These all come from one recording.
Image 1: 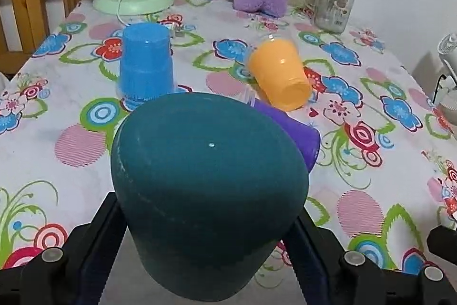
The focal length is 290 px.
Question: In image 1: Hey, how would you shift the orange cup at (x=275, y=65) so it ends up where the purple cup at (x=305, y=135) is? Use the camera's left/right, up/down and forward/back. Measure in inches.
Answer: 0.1 inches right, then 3.1 inches down, then 3.5 inches back

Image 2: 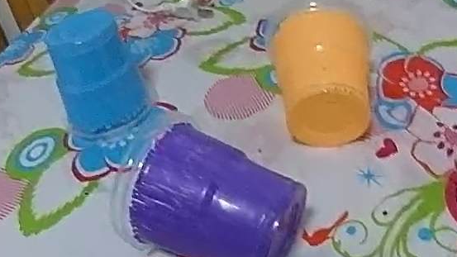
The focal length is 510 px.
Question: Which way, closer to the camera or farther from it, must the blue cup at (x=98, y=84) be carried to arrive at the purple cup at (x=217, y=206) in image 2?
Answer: closer

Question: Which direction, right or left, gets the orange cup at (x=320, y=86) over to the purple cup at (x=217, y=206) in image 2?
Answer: left

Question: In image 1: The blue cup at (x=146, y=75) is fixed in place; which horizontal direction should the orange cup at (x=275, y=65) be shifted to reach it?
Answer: left

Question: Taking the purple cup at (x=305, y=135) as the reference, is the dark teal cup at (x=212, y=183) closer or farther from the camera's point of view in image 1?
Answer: closer

